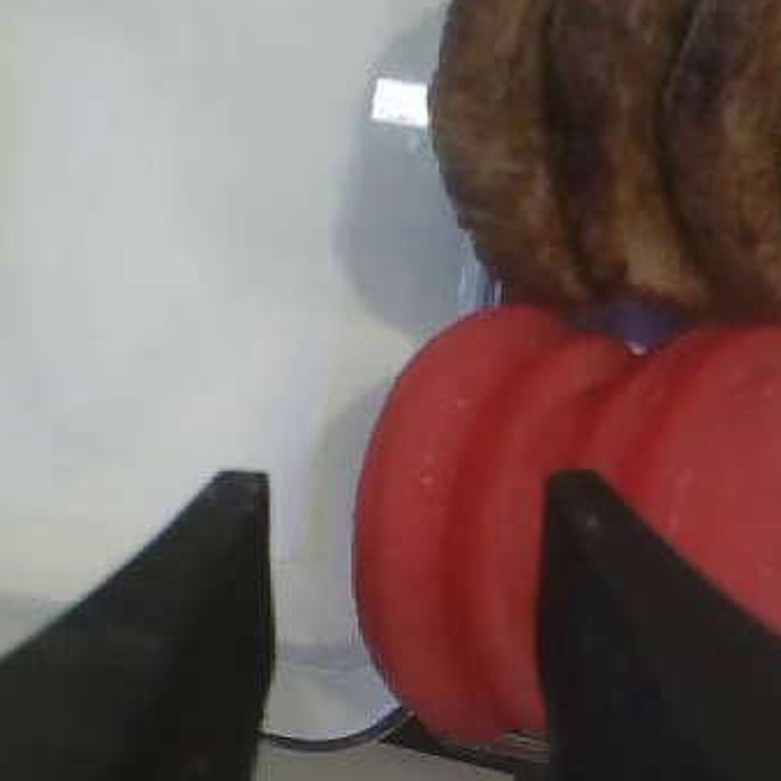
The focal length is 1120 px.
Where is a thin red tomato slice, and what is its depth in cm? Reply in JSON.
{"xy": [456, 375], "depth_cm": 20.4}
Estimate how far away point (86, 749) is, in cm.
6.5
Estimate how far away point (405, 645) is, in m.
0.20
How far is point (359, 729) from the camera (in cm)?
24.6
